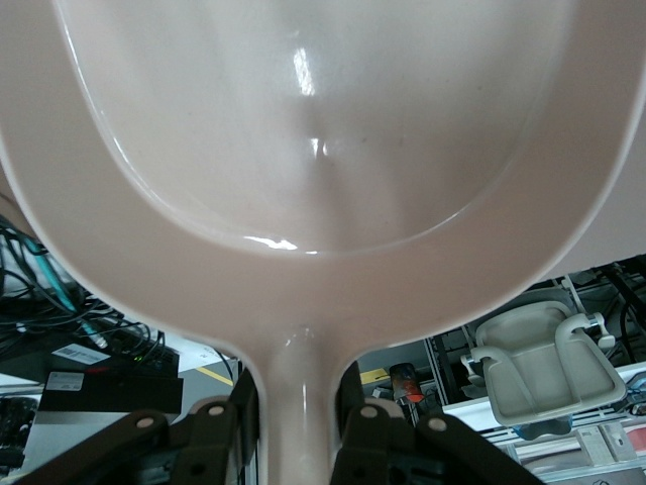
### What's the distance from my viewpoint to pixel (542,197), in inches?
Somewhere near 5.8 inches.

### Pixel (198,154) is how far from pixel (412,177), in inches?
Roughly 3.8 inches in a straight line.

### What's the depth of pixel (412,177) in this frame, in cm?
Roughly 17.4 centimeters.

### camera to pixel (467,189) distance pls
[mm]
It's 170 millimeters away.

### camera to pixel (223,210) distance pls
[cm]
About 18.3 centimeters from the camera.

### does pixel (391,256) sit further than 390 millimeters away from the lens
No

